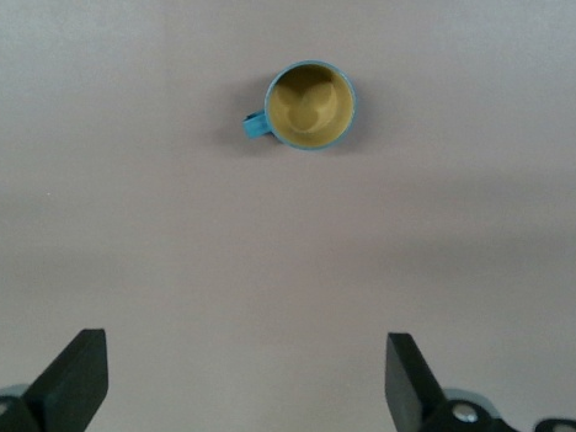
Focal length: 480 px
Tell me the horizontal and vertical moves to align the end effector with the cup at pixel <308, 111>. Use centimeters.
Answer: Roughly 4.3 centimeters right and 8.1 centimeters up.
